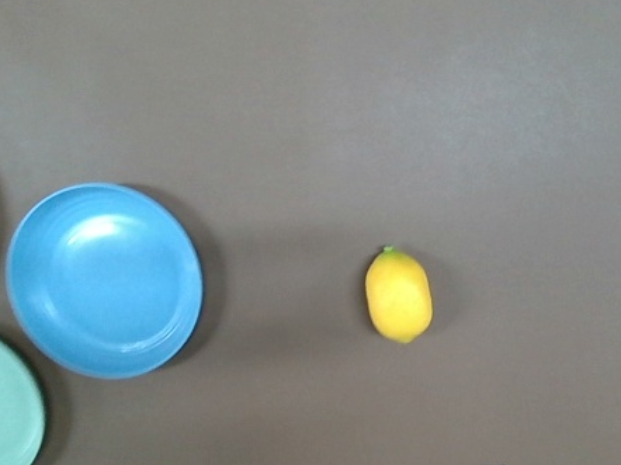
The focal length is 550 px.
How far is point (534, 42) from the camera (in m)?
0.51
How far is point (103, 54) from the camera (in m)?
0.53
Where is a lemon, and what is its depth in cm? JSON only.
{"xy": [401, 309], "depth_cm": 49.8}
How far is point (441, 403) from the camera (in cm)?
57.9
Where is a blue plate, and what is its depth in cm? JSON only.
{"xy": [104, 274], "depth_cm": 55.9}
